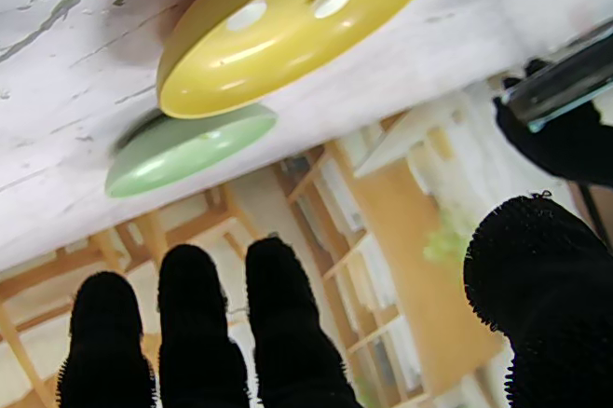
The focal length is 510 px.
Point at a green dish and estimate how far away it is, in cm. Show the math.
Position in the image: (174, 149)
Endpoints: (107, 175), (264, 106)
Size in the image = sqrt((264 - 107)^2 + (175 - 106)^2) = 171 px
True size: about 8.1 cm
Depth = focal length * true size / size in the image = 510 * 8.1 / 171 = 24.2 cm
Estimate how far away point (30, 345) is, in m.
0.542
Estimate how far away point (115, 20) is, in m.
0.141
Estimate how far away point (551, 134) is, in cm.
28.7
